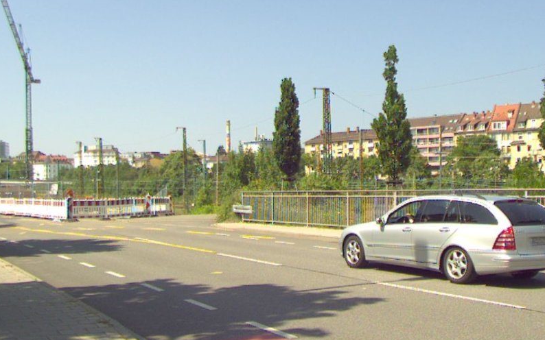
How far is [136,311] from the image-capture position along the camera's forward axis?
319 inches

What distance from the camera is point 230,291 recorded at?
923 centimetres

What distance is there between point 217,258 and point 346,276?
3.46 metres

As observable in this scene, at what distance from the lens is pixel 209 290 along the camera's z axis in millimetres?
9344

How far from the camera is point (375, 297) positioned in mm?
8438

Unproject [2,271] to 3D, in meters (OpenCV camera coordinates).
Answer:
(-4.33, 1.57, 10.72)

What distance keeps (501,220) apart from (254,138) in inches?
1645

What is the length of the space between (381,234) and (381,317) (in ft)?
14.8

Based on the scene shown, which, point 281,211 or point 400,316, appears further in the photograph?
point 281,211

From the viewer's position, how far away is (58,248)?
625 inches

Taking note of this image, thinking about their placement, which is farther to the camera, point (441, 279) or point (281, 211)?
point (281, 211)

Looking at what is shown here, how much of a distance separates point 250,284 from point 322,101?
51064mm

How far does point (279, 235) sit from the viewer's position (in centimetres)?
1854

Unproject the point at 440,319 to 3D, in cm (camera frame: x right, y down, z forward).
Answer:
(179, 154, 718)

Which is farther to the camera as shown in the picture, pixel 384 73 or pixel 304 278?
pixel 384 73

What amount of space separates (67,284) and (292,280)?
3482 mm

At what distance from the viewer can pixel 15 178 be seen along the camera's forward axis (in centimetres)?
4388

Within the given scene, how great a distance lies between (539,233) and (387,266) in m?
2.78

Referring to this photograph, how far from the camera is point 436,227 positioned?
11.0 meters

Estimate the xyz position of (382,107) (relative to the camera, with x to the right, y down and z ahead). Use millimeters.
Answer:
(3889, -2102, 24136)

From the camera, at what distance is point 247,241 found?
16.7 metres

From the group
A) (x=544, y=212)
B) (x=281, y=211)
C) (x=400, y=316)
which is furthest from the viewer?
(x=281, y=211)

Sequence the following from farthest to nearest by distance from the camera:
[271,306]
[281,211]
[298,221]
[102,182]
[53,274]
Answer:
[102,182], [281,211], [298,221], [53,274], [271,306]
